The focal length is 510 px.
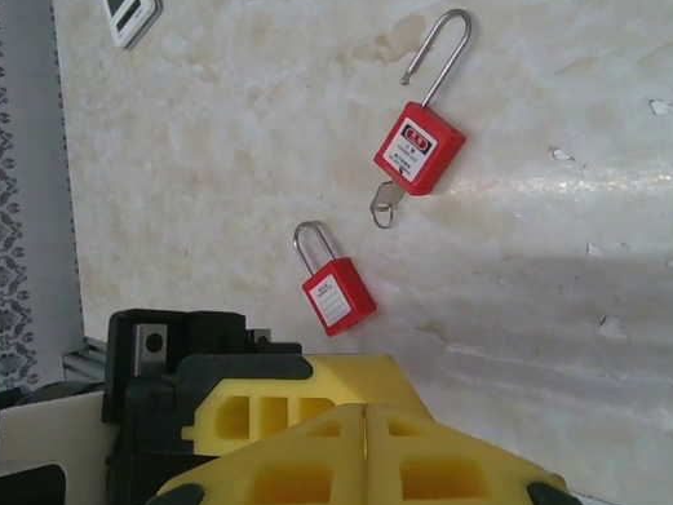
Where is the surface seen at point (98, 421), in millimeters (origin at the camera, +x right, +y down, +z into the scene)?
(-69, 49, 151)

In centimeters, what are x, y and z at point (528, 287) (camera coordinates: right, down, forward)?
(11.3, 2.0, 29.2)

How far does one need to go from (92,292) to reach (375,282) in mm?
454

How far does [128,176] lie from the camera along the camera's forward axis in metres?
0.569

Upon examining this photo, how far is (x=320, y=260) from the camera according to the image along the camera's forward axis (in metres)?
0.396

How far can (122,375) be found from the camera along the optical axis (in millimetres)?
157

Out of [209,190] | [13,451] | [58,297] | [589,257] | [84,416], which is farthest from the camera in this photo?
[58,297]

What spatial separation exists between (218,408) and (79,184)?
60.9cm

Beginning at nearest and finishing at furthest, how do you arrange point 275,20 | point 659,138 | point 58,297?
1. point 659,138
2. point 275,20
3. point 58,297

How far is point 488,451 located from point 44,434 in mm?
115

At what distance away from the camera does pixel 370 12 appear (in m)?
0.338

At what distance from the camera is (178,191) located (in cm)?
51.0

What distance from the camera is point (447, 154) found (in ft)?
0.995

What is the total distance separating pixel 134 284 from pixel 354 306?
1.106 feet

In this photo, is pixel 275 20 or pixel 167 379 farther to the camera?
pixel 275 20

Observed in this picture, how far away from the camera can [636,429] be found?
0.867ft

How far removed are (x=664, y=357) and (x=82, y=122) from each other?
643mm

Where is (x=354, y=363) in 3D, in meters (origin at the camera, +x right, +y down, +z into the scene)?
(0.005, 0.028, 0.129)

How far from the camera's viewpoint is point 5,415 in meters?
0.125

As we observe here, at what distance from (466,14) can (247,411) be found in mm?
261

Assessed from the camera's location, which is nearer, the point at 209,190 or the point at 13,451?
the point at 13,451

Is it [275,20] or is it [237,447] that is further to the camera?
[275,20]

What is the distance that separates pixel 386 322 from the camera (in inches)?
14.28
